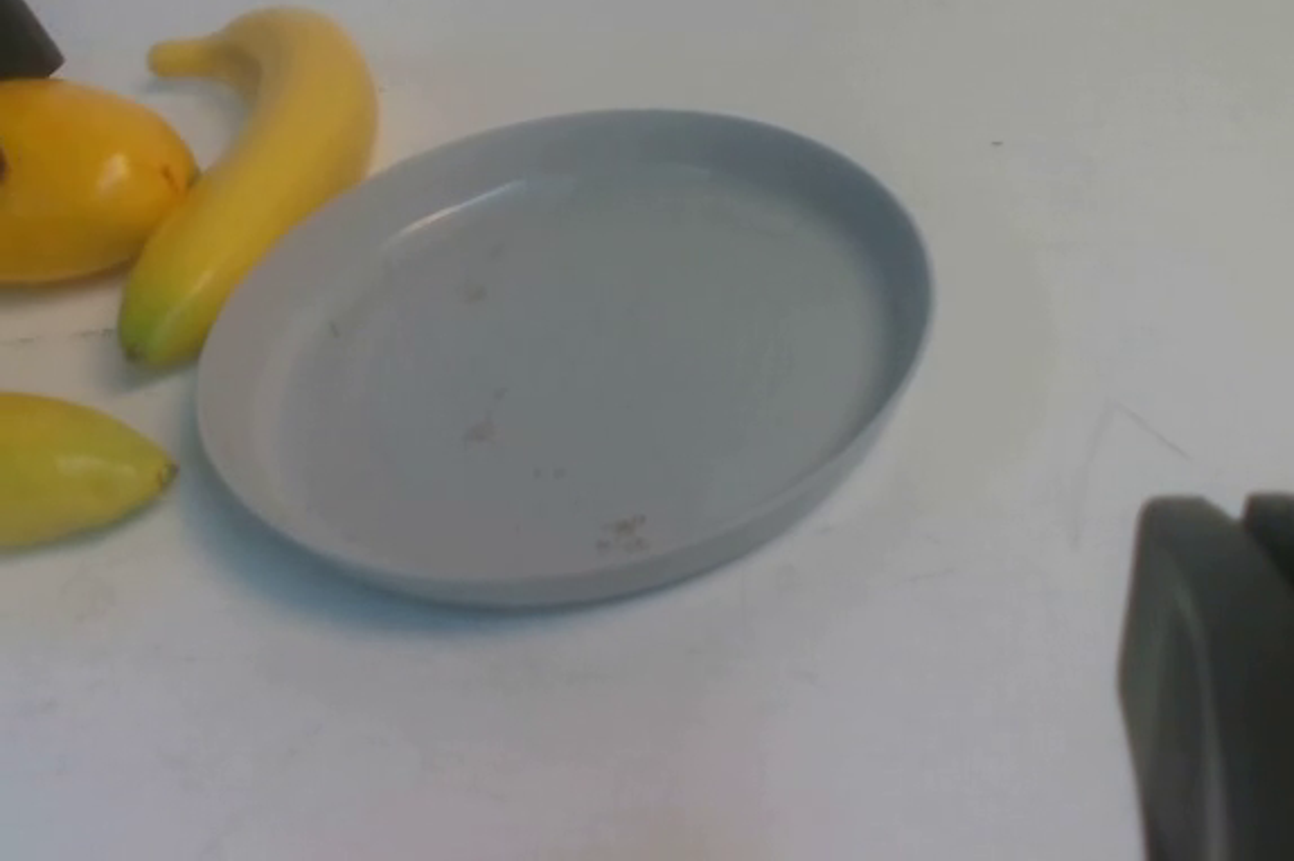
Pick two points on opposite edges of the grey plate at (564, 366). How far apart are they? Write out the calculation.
Real span ~ 18.8 cm
Edges: (204, 447), (933, 275)
Apparent span = sqrt((933 - 204)**2 + (447 - 275)**2) = 749 px
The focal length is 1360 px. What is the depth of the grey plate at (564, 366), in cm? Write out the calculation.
Depth = focal length * real span / apparent span = 1360 * 18.8 / 749 = 34.1 cm
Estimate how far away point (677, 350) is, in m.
0.359
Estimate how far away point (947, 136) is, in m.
0.430
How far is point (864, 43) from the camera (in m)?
0.482
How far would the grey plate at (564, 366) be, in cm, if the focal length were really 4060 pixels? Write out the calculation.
Depth = focal length * real span / apparent span = 4060 * 18.8 / 749 = 101.9 cm
